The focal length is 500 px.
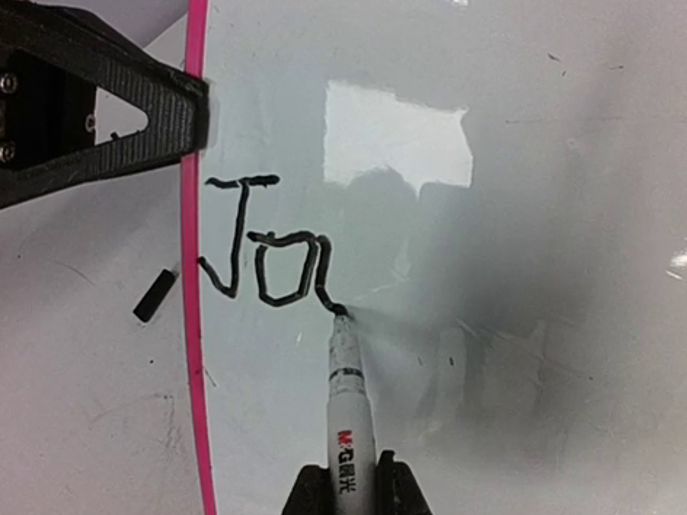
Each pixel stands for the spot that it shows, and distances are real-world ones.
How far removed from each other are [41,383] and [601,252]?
379 millimetres

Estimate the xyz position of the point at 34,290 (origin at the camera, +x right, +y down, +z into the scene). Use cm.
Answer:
(-27.2, 3.1, 38.5)

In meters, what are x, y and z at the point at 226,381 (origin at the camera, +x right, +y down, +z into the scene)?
(-0.041, 0.043, 0.168)

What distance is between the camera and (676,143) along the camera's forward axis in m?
0.101

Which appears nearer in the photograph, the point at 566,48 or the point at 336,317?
the point at 566,48

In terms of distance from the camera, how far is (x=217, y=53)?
12.6 centimetres

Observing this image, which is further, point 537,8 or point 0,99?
point 0,99

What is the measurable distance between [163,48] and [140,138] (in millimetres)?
525

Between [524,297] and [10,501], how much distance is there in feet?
1.197

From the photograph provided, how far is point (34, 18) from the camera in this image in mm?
114

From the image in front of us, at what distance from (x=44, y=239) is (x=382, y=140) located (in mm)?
416

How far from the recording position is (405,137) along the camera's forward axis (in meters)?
0.121

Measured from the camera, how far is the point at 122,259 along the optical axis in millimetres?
385

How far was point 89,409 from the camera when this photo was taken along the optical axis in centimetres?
31.3

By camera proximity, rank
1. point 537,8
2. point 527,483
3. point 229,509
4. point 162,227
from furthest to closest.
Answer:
point 162,227 → point 229,509 → point 527,483 → point 537,8

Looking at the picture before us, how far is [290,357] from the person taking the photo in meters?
0.156

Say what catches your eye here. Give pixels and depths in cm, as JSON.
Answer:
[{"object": "marker", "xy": [345, 415], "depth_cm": 10.5}]

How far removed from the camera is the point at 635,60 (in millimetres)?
97
